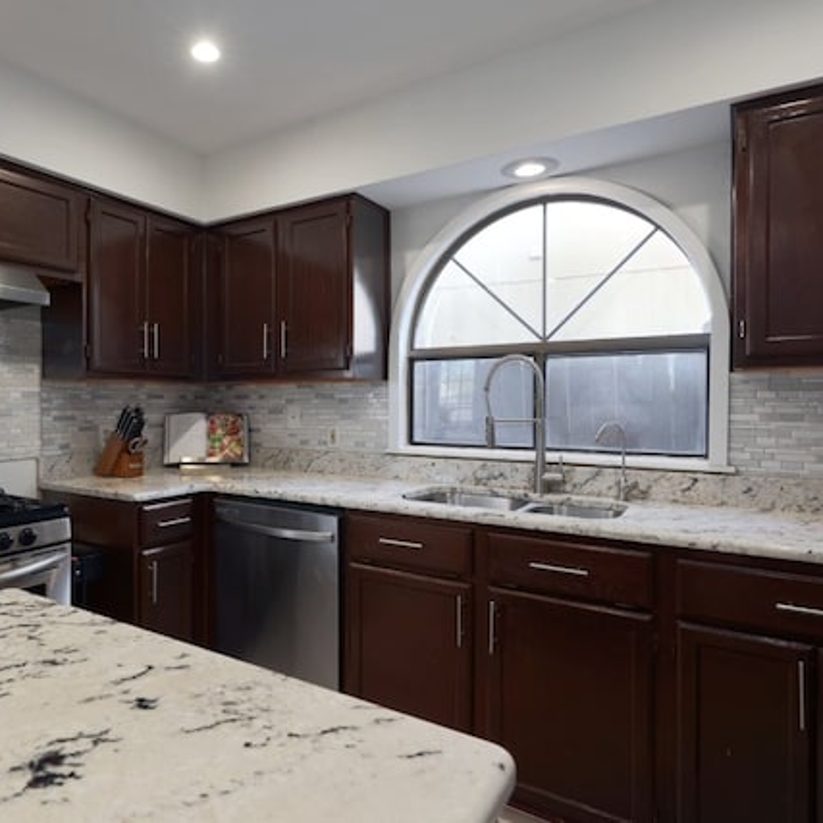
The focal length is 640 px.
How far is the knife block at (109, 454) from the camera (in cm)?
305.2
